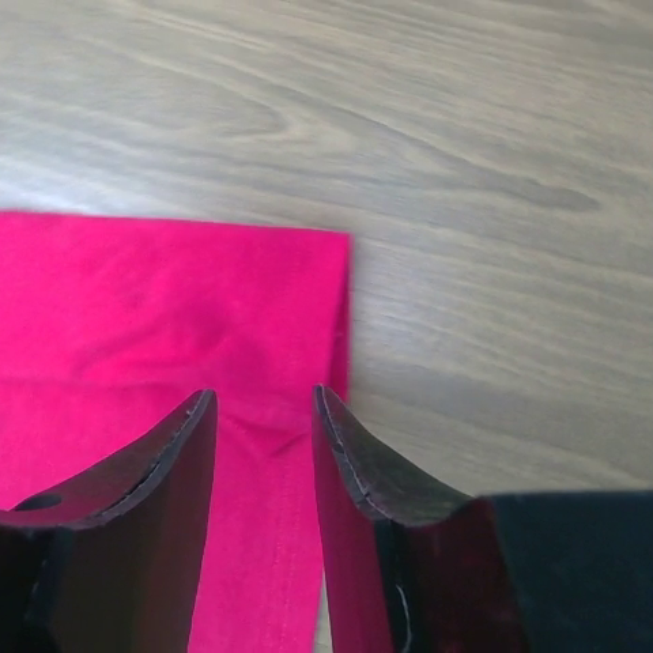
Q1. How much more forward travel do the fingers need to be level with the pink cloth at (17, 343)?
A1. 6.9 cm

Q2. Please report the left/right offset of the pink cloth at (17, 343) from the gripper.
A2. left: 11.3 cm

